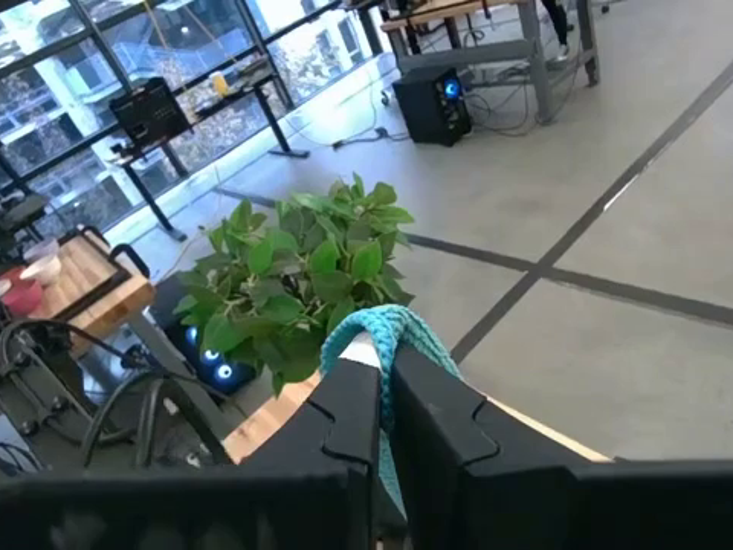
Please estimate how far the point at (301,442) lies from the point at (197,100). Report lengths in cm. Around 512.5 cm.
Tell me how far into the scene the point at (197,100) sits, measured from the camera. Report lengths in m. Approximately 4.634 m.
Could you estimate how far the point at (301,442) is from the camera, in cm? Estimated at 6.2 cm.
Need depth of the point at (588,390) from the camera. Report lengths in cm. 169.0 cm from the camera.
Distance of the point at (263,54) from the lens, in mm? It's about 4847 mm away.
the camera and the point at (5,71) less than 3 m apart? nope
